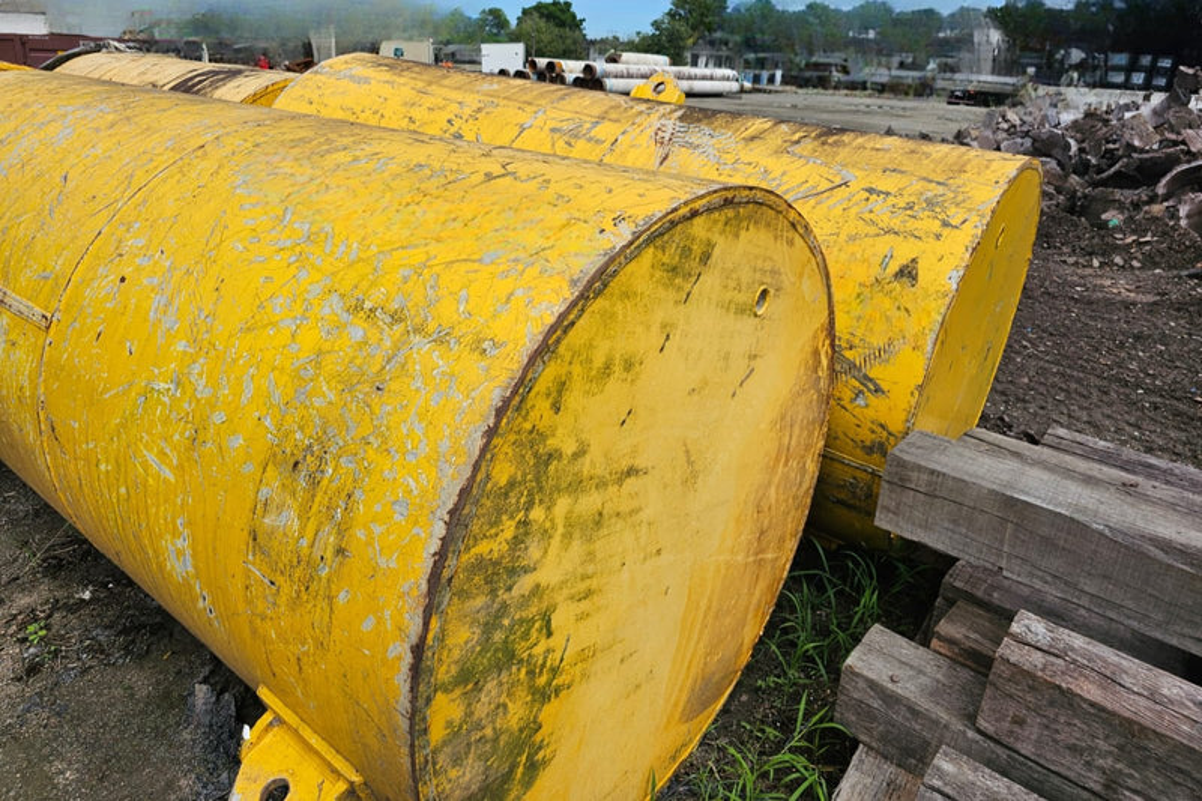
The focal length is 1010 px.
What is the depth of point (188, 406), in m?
2.304
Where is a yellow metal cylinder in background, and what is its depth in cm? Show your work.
Position in the image: (852, 199)
Edges: (329, 60), (1002, 337)
Size in pixels = √((1002 − 329)² + (337 − 60)²) = 728 px
Physical size ≈ 255.9 cm
Depth = focal length × physical size / size in pixels = 1010 × 255.9 / 728 = 355.0 cm
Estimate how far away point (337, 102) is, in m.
4.670
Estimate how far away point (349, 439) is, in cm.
205.3
